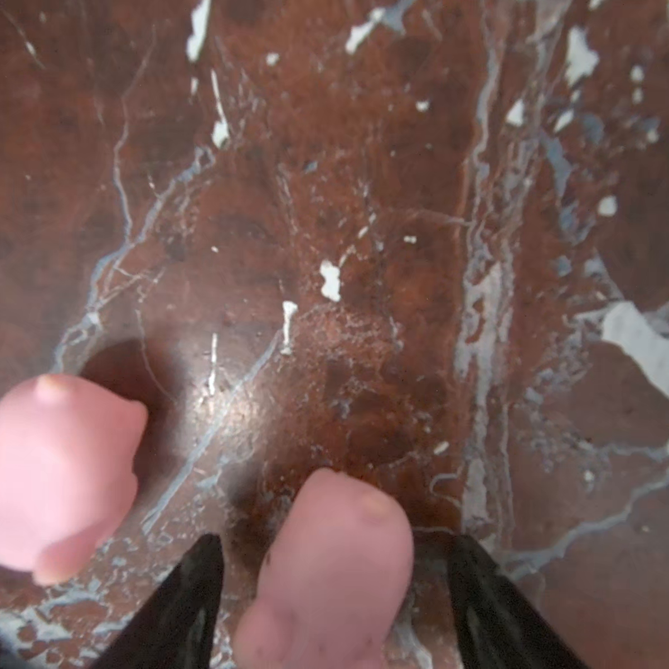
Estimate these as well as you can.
What's the sideways correction so the jaws line up with the pink pig at 45,503?
A: 2.3 inches to the left
B: 2.3 inches to the right
Answer:
A
Vertical misalignment, gripper frame, to the pink pig at 45,503: how much and which way?
A: 0.9 inches up
B: 0.9 inches down
Answer:
A
